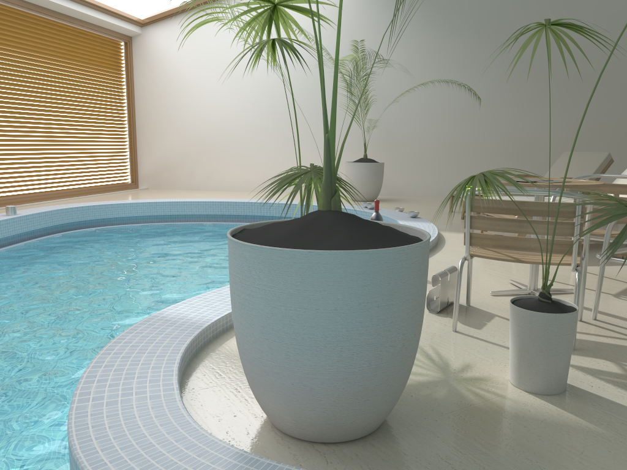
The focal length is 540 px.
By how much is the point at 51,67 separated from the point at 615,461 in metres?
9.67

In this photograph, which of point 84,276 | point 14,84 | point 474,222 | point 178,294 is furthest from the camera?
point 14,84

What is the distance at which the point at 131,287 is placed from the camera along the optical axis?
4525mm

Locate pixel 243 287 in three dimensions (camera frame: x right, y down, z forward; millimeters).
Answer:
(-209, 156, 1615)

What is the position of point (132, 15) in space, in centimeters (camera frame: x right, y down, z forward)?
(-345, -419, 1036)

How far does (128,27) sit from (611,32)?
8441 millimetres

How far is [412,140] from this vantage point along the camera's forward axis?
31.9 ft

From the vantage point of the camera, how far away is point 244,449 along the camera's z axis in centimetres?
167

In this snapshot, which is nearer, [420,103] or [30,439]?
[30,439]

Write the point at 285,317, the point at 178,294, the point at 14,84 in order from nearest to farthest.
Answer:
1. the point at 285,317
2. the point at 178,294
3. the point at 14,84

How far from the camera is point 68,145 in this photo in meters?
9.52

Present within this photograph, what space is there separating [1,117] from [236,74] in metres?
4.11

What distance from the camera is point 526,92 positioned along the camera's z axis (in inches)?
360

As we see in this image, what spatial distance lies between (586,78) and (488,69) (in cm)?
154

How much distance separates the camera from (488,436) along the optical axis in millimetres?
1760

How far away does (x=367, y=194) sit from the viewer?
29.3 feet

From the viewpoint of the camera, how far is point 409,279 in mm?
1577

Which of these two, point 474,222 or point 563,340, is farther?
point 474,222

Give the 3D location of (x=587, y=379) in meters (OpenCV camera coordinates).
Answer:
(1.11, 0.58, 2.20)

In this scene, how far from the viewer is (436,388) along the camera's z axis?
210cm

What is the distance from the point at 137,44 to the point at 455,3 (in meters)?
6.09

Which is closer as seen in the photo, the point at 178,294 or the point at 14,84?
the point at 178,294

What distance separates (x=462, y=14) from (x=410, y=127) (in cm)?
204
